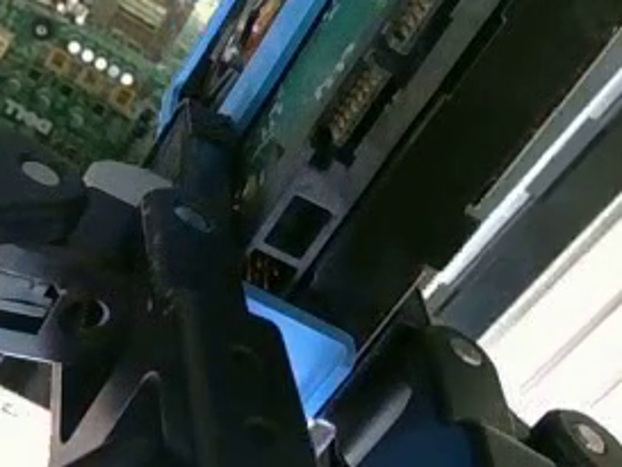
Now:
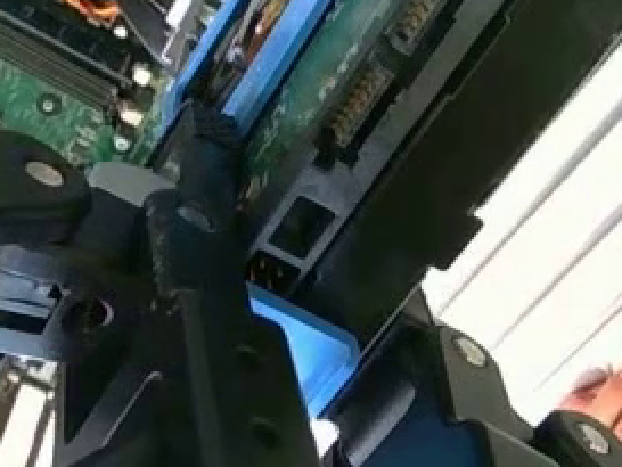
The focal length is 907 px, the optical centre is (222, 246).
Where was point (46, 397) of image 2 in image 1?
hidden
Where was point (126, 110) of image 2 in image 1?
out of view
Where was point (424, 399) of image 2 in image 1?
on the gripper
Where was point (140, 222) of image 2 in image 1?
on the gripper
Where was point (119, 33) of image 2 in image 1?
out of view
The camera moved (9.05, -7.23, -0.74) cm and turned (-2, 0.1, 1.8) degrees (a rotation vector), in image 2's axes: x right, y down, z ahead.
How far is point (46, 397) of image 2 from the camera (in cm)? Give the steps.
Match in image 1: hidden, so can't triangulate
Depth ≈ 52.4 cm
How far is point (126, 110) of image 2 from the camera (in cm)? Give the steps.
Match in image 1: out of view, so can't triangulate
Depth ≈ 40.5 cm
